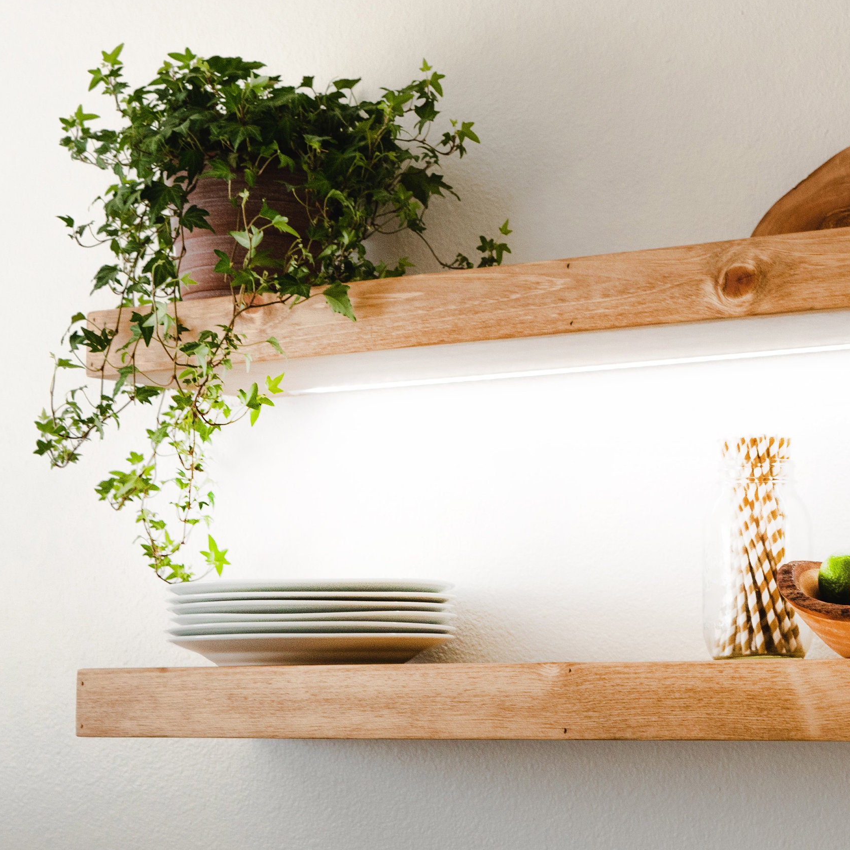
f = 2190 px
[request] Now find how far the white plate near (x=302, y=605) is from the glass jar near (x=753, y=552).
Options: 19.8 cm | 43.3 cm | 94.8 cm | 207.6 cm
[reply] 43.3 cm
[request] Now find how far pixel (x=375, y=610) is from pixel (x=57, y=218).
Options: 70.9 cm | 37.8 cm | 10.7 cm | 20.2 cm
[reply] 70.9 cm
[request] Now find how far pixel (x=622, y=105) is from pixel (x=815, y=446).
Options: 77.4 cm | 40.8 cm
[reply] 40.8 cm
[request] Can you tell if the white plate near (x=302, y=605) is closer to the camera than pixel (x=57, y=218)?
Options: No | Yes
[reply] Yes
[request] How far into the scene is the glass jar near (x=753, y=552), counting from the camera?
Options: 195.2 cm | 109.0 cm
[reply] 195.2 cm
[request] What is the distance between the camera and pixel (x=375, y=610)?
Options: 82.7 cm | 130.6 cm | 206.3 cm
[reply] 206.3 cm
